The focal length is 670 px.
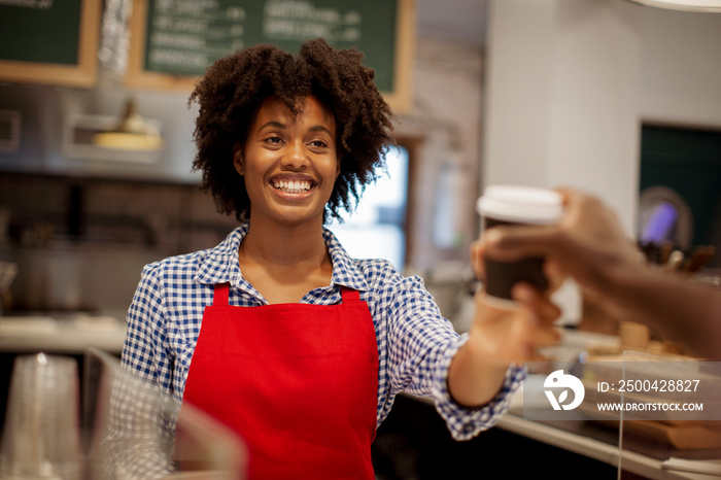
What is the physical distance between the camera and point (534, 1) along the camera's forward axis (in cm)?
336

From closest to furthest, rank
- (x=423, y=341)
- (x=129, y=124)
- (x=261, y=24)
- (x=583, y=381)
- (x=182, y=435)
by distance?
(x=182, y=435) → (x=423, y=341) → (x=583, y=381) → (x=261, y=24) → (x=129, y=124)

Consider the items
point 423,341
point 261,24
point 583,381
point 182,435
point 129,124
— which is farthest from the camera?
point 129,124

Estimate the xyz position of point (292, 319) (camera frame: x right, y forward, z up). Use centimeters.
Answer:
(-13, 124, -15)

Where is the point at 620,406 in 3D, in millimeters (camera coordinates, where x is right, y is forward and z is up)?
(535, 1386, -342)

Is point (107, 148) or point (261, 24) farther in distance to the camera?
point (107, 148)

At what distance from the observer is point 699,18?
13.5ft

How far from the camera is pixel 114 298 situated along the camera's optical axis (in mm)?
4359

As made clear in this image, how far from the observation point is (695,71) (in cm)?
414

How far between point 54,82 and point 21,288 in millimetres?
1786

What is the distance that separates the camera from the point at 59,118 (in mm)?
4375

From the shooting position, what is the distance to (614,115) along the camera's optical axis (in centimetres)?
331

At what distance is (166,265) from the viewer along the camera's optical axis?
4.28 feet

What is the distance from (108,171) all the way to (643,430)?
3.96 meters

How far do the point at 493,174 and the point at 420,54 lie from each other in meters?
2.65

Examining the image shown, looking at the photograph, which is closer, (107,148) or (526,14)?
(526,14)

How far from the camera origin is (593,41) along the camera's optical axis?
3.28 meters

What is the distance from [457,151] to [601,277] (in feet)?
17.7

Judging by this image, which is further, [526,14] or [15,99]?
[15,99]

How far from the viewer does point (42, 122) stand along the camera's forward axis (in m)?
4.41

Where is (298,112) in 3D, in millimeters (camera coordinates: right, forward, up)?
(-119, 1282, 242)

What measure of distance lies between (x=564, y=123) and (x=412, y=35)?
846mm

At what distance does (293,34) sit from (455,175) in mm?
2987
